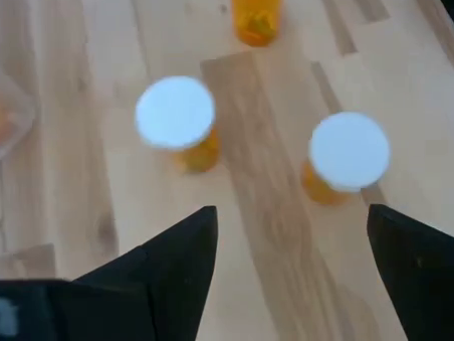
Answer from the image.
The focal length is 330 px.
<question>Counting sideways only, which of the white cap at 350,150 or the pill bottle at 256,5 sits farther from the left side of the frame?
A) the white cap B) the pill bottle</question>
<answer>A</answer>
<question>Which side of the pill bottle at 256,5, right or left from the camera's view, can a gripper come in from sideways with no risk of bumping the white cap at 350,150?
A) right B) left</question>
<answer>B</answer>
